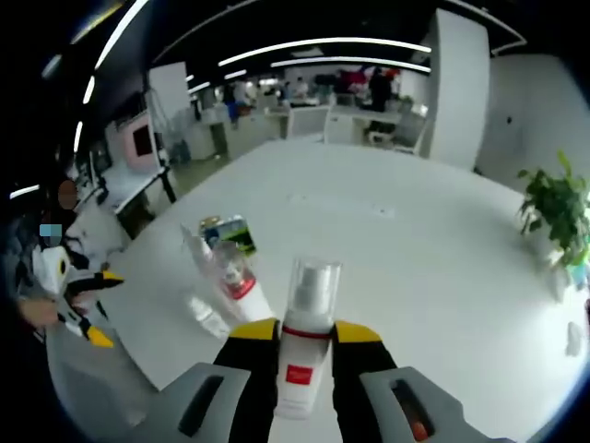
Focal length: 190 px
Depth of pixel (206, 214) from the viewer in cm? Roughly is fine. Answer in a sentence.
It's about 54 cm away.
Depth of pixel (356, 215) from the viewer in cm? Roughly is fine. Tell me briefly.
Approximately 49 cm.
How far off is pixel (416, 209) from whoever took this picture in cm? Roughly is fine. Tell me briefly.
50 cm, roughly.
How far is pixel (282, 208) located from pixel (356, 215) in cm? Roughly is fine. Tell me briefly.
About 20 cm.
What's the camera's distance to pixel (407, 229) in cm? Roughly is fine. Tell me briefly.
44 cm from the camera.
